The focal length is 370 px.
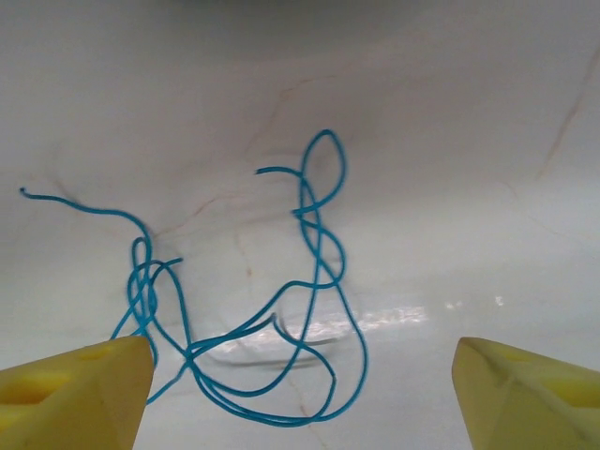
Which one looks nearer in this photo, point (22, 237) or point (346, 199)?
point (346, 199)

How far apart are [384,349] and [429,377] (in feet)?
0.080

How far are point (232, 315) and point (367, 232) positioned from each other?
7.2 cm

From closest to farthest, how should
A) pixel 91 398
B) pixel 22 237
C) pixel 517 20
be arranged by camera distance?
pixel 91 398, pixel 517 20, pixel 22 237

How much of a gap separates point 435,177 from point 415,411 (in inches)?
4.23

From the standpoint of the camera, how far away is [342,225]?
0.153 m

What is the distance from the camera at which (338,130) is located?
144 millimetres

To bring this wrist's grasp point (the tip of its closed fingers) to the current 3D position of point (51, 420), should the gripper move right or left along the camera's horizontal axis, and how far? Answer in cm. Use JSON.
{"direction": "left", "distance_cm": 4.1}

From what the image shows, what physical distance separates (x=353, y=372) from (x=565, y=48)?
0.152 m

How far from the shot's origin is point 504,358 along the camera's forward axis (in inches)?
3.07

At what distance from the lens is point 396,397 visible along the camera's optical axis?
0.553 ft

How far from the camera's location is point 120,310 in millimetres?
175

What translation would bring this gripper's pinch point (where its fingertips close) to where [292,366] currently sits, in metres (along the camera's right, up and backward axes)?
(-0.004, -0.032, -0.077)

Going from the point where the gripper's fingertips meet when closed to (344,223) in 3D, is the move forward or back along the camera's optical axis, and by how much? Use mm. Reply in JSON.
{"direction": "forward", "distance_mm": 59}

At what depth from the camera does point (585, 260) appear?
145mm

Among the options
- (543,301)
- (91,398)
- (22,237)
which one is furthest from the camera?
(22,237)

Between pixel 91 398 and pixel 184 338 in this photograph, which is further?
pixel 184 338

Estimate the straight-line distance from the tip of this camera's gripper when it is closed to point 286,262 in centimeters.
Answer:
6.8

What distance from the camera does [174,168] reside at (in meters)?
0.156

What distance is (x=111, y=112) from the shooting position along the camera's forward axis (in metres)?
0.153

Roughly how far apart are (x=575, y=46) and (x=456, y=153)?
0.052 meters

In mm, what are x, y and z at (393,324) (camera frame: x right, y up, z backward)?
(42, -44, -161)

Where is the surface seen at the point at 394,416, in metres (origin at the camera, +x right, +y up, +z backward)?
(0.045, -0.090, -0.171)

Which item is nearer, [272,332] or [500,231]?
[500,231]

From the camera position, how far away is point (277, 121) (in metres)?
0.146

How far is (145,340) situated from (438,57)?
0.134 m

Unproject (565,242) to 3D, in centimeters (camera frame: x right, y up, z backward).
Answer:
(10.6, -0.7, -14.4)
